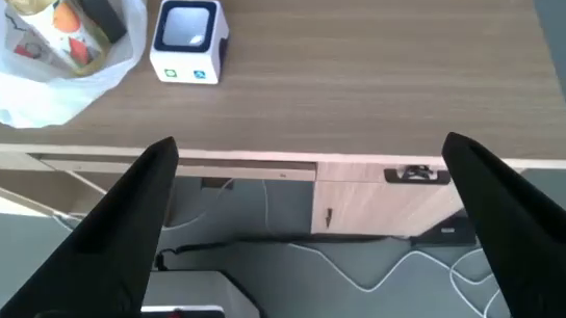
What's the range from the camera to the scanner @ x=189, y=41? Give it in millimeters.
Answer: 493 mm
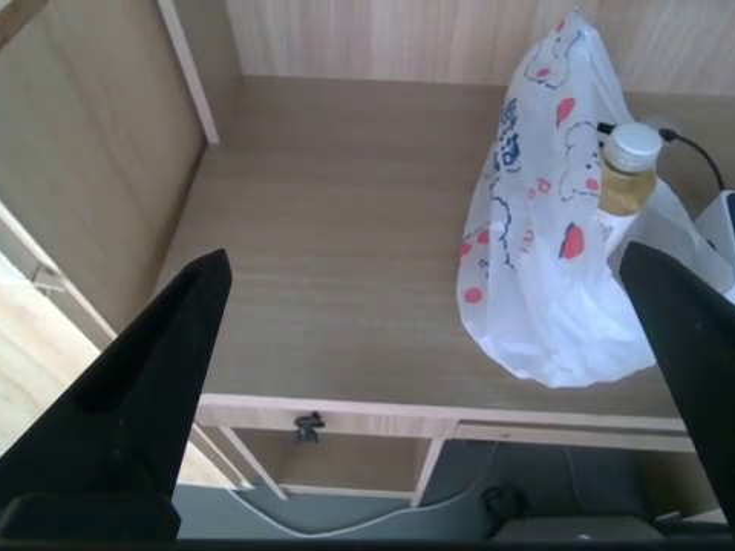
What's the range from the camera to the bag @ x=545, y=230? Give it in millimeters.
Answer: 428 mm
